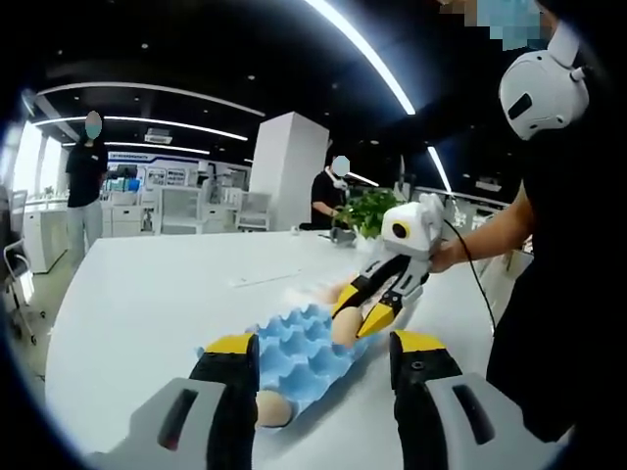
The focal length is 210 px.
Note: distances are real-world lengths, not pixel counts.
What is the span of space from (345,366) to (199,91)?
165.04 inches

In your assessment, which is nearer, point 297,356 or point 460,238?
point 297,356

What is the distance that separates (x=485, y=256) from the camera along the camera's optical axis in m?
0.261

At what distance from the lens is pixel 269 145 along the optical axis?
354.3 cm

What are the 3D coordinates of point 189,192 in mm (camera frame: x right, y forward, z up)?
(-1210, 1612, 428)

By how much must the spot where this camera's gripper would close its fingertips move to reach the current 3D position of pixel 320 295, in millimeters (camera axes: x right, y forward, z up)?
(4, 287, -64)

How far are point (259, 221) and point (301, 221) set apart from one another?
965 millimetres

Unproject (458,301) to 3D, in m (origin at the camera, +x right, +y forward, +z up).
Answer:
(0.427, 0.518, -0.194)

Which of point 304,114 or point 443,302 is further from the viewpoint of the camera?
point 304,114

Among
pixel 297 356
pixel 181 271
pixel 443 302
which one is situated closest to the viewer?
pixel 297 356

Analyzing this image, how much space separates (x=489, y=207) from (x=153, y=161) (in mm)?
11604

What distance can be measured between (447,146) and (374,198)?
151.70 inches

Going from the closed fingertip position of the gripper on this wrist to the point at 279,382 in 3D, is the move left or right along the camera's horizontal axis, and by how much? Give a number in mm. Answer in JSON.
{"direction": "left", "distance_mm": 40}

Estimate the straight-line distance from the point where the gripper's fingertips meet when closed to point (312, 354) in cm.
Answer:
14.6

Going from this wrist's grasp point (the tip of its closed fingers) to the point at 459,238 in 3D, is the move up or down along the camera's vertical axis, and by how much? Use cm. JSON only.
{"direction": "up", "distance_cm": 5.1}

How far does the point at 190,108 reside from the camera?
3.083 m

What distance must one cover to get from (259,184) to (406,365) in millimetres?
3993

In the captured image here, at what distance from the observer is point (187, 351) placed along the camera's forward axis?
217mm

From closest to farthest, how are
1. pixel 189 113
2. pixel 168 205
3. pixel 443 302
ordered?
1. pixel 443 302
2. pixel 168 205
3. pixel 189 113

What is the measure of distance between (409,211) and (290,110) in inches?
157.34

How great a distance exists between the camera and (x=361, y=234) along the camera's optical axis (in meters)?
1.063

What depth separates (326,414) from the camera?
167mm

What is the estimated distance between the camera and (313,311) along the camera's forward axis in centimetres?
36.7

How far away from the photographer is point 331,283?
503 millimetres

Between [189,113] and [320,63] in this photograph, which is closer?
[320,63]

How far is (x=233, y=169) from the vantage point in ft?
21.150

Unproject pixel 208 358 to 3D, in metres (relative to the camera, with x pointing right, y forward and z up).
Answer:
(-0.049, 0.070, -0.053)
